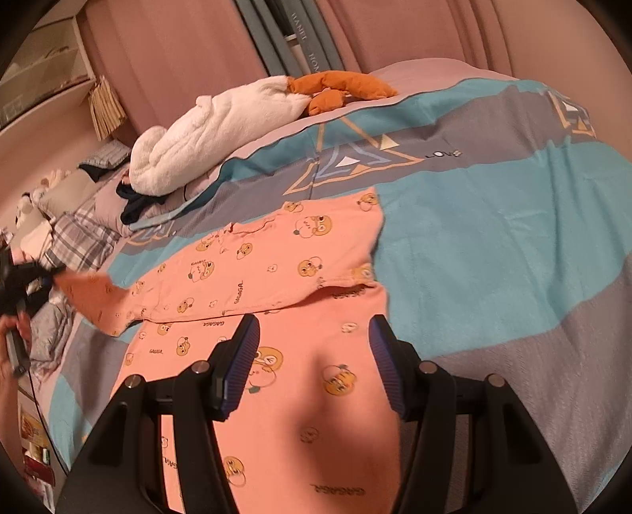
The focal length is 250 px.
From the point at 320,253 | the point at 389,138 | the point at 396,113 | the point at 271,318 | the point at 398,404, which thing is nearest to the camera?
the point at 398,404

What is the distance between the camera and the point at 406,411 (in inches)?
2.45

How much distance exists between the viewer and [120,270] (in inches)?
19.98

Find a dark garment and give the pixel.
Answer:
[132,201]

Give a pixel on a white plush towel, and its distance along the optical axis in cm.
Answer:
(208, 133), 49.2 cm

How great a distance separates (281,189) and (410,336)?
0.35 metres

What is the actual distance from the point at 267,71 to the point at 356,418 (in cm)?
136.6

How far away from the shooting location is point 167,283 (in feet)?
1.16

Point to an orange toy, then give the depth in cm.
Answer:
(339, 88), 54.7 cm

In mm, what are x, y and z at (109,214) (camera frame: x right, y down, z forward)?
(-844, -177, 721)

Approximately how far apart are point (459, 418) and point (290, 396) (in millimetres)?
119

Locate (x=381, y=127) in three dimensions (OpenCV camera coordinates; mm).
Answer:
(121, -240, 396)

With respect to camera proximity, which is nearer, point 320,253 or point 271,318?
point 271,318

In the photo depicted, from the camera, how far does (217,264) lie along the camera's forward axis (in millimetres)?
332

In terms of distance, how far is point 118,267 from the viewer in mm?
523

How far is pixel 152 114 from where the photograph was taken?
110.0cm

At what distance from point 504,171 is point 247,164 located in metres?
0.48

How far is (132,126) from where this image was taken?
114.1 centimetres

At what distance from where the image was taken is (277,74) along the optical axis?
3.162 ft

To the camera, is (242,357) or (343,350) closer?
(242,357)

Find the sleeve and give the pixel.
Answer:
[97, 292]
